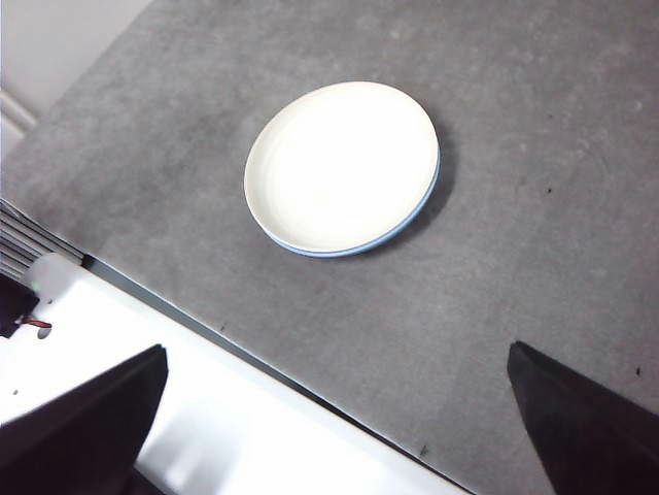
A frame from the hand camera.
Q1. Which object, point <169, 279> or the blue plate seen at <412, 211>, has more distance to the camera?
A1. Point <169, 279>.

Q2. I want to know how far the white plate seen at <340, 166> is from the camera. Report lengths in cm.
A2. 49.8 centimeters.

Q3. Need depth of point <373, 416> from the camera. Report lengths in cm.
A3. 37.0 centimeters.

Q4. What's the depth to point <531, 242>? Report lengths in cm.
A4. 39.8 centimeters.

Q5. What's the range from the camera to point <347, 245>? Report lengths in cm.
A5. 43.8 centimeters.

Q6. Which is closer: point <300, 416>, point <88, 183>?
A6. Point <300, 416>.

